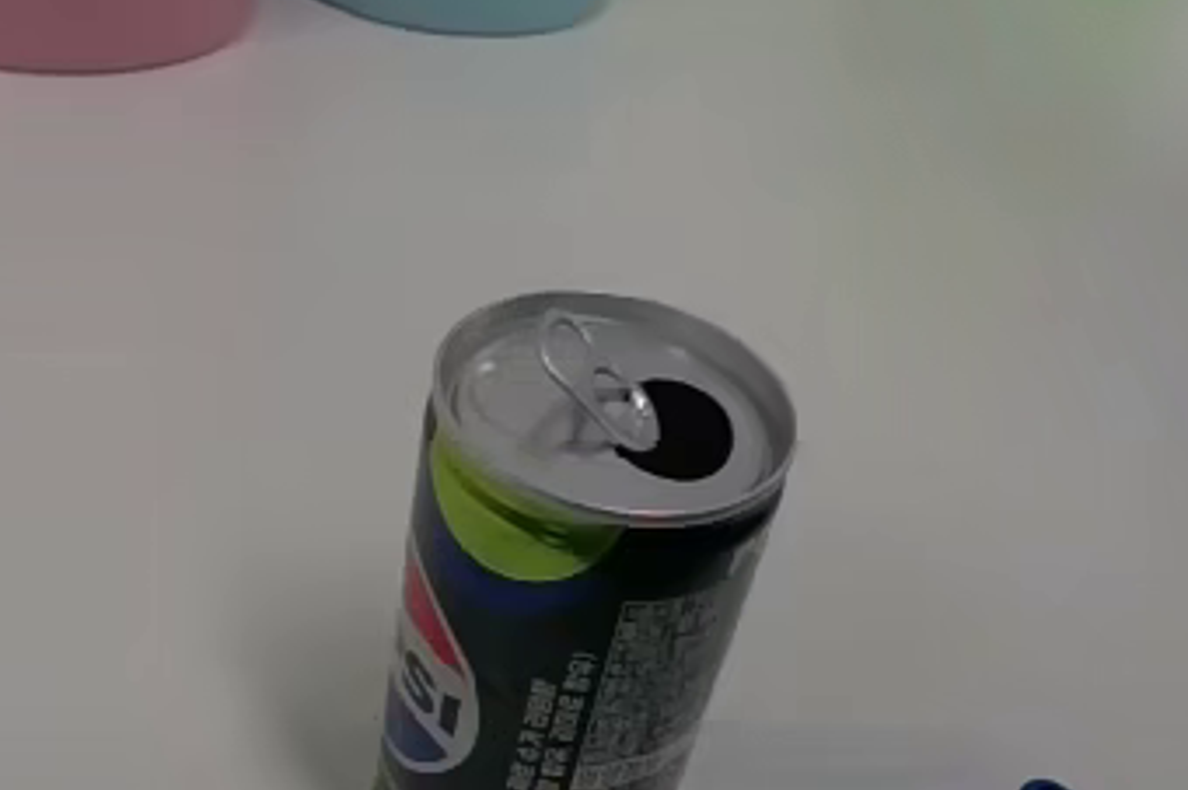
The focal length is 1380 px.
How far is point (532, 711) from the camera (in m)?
0.20
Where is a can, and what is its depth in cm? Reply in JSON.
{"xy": [585, 536], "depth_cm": 17.9}
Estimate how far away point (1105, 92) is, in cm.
60.0
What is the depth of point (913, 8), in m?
0.65
